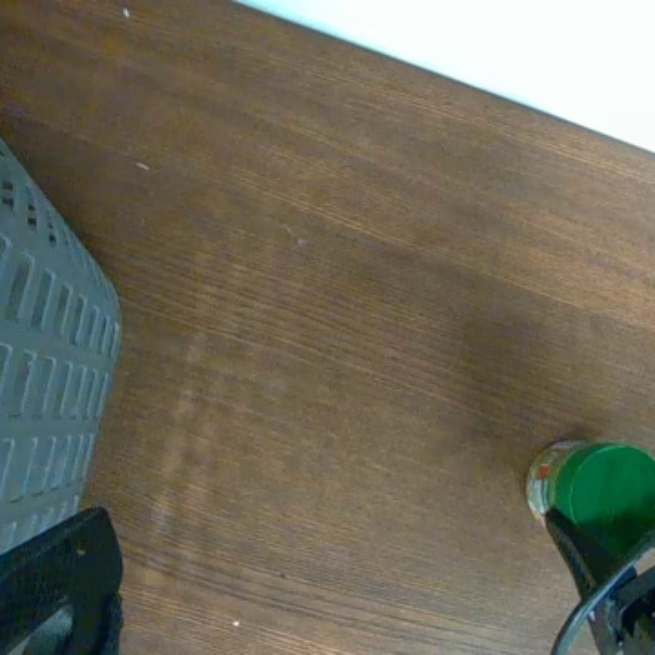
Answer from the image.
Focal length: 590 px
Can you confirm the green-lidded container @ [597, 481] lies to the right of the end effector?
Yes
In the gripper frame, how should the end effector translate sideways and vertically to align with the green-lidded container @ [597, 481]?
Right: 10.8 cm, then down: 16.1 cm
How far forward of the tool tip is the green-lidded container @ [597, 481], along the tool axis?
20.2 cm
